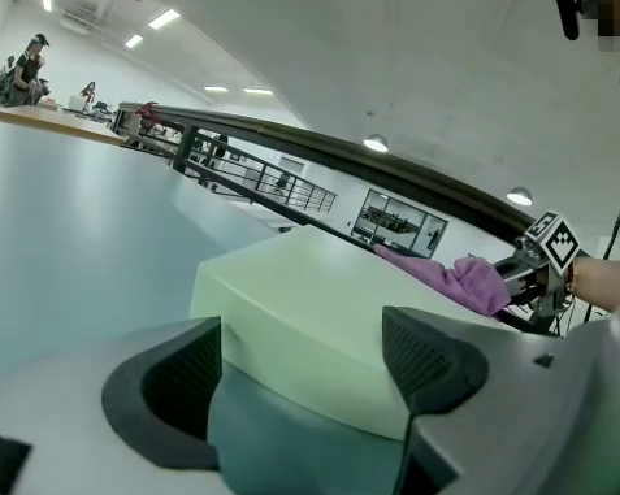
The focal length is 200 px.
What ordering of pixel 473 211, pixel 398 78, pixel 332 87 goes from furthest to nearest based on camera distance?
pixel 332 87, pixel 398 78, pixel 473 211

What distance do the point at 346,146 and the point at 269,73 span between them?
3128mm

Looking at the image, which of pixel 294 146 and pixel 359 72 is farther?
pixel 359 72

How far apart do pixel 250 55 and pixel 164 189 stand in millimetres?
2924

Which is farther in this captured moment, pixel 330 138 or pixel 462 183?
pixel 330 138

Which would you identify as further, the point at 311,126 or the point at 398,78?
the point at 311,126

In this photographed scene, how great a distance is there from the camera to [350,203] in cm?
658.3

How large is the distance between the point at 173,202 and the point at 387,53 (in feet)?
12.113

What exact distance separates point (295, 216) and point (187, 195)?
11.21 inches

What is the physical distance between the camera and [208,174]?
661mm

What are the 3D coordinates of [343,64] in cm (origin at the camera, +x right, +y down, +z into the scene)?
(62.8, -324.8, 258.2)

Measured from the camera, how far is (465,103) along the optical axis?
2.294 metres

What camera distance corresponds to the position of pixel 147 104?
31.35 inches

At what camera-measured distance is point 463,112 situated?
252.9 cm

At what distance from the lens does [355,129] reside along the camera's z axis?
4576 mm

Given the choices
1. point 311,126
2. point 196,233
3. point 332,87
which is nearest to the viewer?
point 196,233

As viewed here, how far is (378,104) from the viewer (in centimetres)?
336.0

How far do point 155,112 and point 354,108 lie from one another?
14.117 ft

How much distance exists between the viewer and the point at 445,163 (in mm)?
4440

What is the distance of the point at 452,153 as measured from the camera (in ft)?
12.716

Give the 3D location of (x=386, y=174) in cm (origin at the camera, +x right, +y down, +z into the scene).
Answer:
(18.3, -16.8, 42.5)

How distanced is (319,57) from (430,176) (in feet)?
11.845

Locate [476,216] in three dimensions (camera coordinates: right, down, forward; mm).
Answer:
(373, -58, 361)
